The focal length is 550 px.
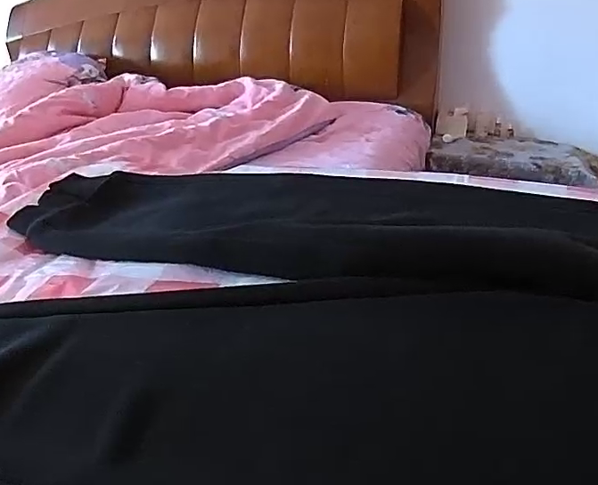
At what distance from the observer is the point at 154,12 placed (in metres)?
1.82

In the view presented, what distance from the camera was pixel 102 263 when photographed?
0.46 metres

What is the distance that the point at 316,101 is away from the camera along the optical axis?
1434 millimetres

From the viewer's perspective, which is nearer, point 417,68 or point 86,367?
point 86,367

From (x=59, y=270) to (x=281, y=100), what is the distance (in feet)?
3.39

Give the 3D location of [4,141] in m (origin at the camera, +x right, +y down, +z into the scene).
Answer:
(-0.718, -0.277, 1.192)

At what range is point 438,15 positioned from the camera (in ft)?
5.30

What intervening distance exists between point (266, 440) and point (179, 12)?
183.5 centimetres

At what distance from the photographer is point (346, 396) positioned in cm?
27.6

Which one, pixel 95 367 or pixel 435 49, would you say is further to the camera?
pixel 435 49

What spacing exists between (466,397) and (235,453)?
4.77 inches

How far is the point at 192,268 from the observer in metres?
0.43

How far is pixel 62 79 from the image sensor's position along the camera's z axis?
5.306 ft

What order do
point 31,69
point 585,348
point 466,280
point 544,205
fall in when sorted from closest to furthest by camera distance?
1. point 585,348
2. point 466,280
3. point 544,205
4. point 31,69

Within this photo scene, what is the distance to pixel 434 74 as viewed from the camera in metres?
1.69

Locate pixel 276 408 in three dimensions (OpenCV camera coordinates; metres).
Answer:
(-0.013, 0.083, 0.271)

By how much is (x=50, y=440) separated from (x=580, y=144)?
1865 mm

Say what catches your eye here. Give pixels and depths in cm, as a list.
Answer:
- pants [410, 415]: 25.9 cm
